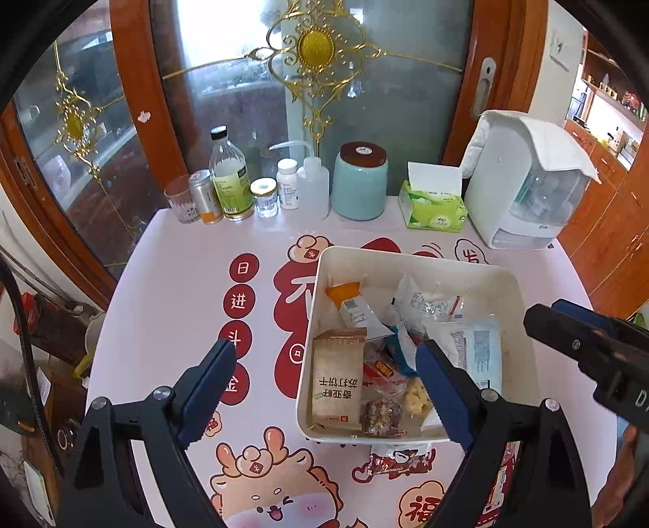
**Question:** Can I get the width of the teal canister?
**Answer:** Around 10.4 centimeters

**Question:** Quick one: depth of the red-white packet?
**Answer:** Around 23.4 centimeters

